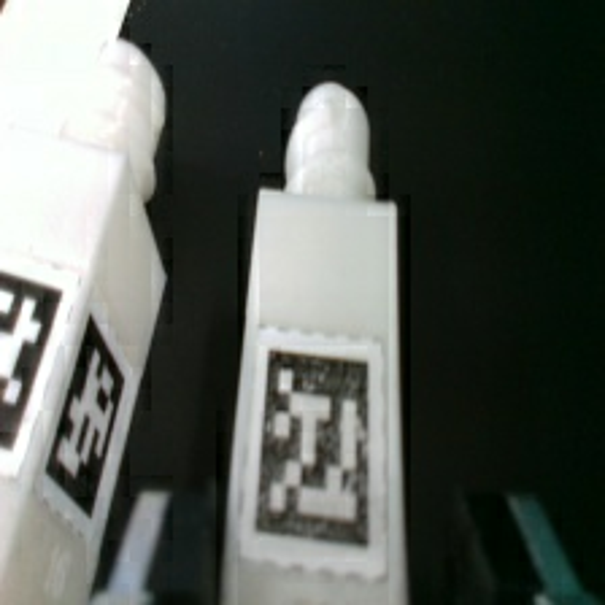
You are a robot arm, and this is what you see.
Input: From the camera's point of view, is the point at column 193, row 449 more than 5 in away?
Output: no
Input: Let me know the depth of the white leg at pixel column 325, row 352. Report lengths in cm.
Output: 8.3 cm
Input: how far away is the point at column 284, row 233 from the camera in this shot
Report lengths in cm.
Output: 9.1 cm
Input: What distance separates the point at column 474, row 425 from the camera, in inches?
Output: 4.2 in
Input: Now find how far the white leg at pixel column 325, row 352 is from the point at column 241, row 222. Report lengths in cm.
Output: 5.3 cm
